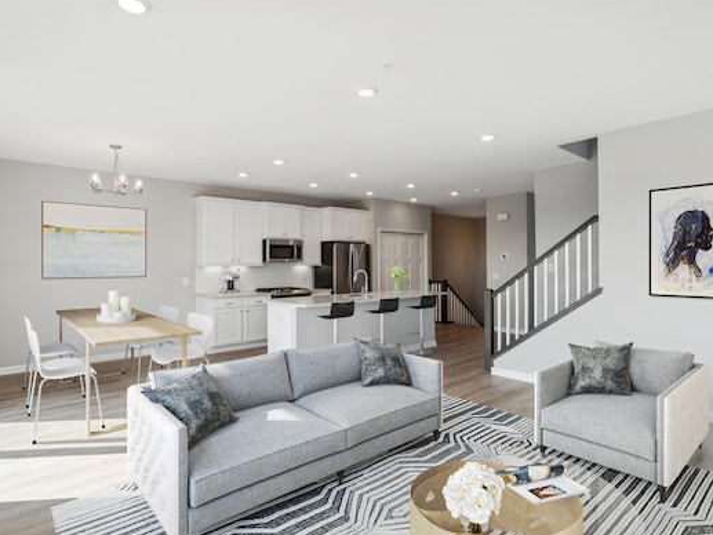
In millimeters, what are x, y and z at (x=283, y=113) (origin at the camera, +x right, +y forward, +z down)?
(-659, 3958, -1383)

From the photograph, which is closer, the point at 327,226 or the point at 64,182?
the point at 64,182

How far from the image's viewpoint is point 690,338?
13.7ft

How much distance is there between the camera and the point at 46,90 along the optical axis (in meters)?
3.37

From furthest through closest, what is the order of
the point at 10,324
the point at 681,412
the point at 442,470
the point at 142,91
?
the point at 10,324 > the point at 142,91 > the point at 681,412 > the point at 442,470

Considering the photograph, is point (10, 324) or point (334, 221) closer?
point (10, 324)

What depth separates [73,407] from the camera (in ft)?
14.5

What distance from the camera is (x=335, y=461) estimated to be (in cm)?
286

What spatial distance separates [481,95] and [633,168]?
202cm

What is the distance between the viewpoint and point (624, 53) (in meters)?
2.85

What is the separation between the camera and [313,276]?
29.1ft

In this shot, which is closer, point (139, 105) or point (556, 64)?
point (556, 64)

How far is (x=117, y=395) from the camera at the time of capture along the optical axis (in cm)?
480

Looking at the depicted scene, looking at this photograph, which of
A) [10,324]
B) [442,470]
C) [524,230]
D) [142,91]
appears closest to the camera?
[442,470]

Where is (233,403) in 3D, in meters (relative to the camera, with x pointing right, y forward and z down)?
(-0.85, 3.05, 0.94)

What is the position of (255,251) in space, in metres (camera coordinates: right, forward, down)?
(-1.76, 7.71, -0.28)

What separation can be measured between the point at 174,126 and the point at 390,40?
2563 millimetres

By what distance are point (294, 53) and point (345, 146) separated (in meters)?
2.29

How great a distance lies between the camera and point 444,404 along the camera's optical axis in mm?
4492

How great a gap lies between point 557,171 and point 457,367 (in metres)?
3.13

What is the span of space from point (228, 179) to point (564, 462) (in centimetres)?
590

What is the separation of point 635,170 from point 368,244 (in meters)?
5.34

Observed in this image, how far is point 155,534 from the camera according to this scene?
2425 millimetres
